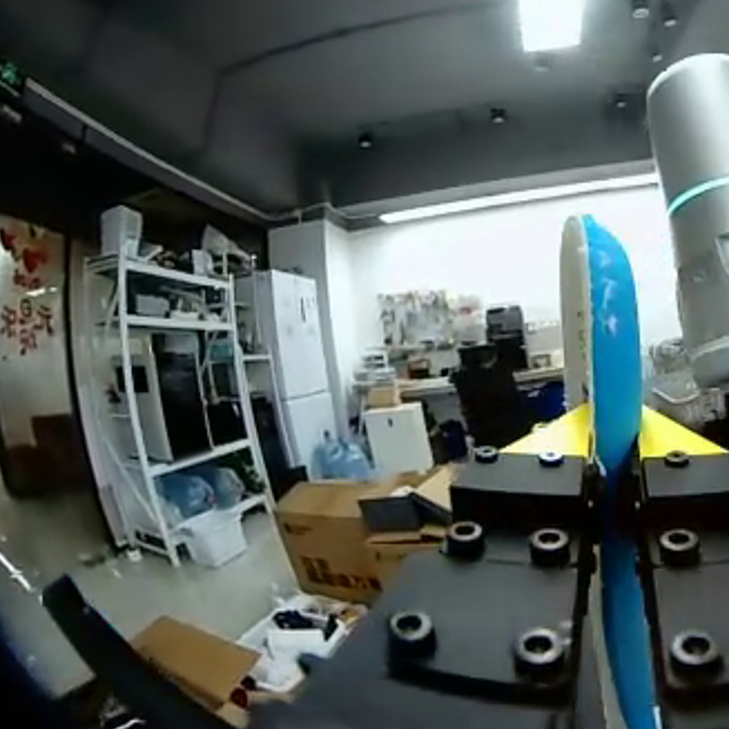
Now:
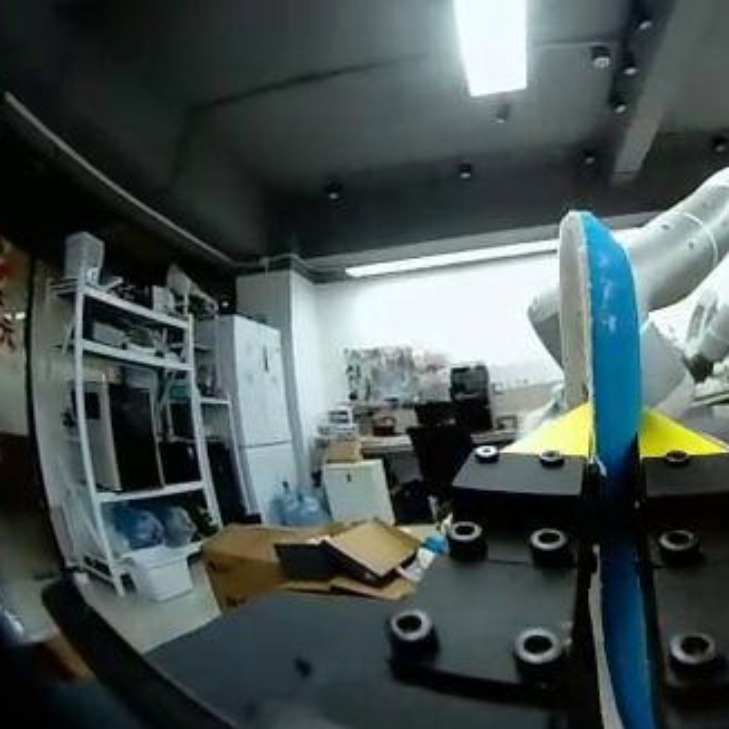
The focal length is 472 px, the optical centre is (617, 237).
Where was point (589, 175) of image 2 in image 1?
[621, 119]
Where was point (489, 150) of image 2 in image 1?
[524, 96]
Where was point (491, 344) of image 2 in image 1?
[525, 285]
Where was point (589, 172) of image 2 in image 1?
[621, 116]
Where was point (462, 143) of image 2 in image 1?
[499, 91]
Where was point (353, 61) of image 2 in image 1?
[390, 14]
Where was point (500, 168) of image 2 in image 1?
[534, 112]
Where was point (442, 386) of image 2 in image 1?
[477, 328]
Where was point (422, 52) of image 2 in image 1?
[462, 4]
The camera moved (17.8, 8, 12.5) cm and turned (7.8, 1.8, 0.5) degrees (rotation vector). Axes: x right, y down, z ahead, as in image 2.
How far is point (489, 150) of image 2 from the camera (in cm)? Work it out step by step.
Match in image 1: (524, 96)
Lens distortion: too large to triangulate
Depth by eye ≈ 436.5 cm
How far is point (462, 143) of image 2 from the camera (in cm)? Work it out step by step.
Match in image 1: (499, 91)
Lens distortion: too large to triangulate
Depth by eye ≈ 416.5 cm
